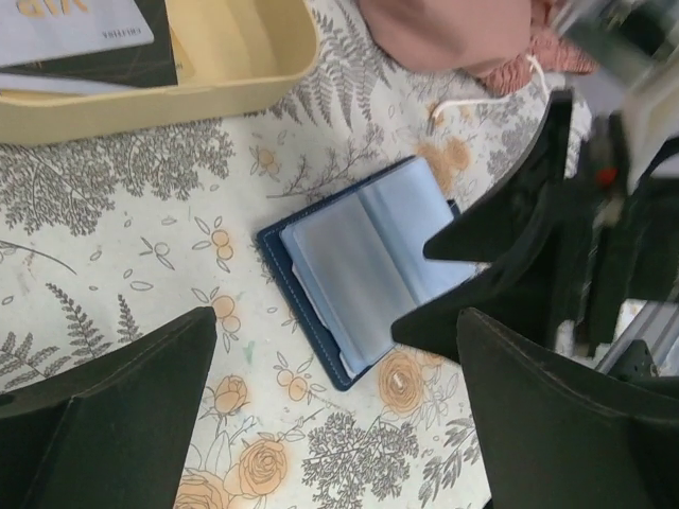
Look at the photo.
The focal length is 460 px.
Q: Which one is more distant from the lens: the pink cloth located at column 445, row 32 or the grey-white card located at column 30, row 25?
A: pink cloth
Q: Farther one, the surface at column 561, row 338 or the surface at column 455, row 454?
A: surface at column 455, row 454
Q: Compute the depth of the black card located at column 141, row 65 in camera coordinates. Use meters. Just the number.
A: 0.212
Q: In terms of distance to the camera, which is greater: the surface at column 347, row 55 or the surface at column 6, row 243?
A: surface at column 347, row 55
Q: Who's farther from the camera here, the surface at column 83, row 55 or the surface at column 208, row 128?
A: surface at column 208, row 128
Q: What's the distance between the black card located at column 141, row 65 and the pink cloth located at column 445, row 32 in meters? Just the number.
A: 0.236
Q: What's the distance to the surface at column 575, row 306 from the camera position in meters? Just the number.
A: 0.164
